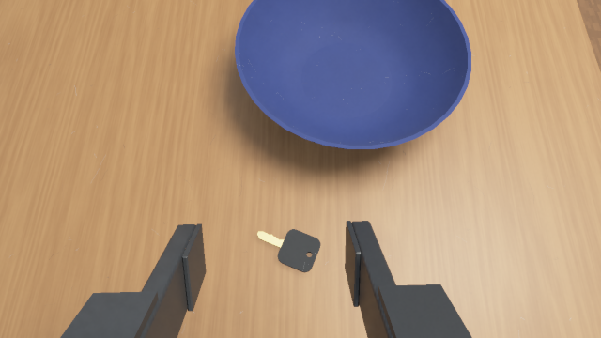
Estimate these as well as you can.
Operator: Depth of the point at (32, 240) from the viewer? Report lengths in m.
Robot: 0.301 m
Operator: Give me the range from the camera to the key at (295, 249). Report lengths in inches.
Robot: 11.8 in
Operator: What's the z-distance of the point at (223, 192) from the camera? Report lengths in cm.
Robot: 31.8 cm
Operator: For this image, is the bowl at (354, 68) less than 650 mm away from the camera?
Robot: yes
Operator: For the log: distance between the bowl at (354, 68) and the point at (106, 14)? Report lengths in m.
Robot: 0.230 m
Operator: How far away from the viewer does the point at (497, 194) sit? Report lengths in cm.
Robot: 32.1 cm
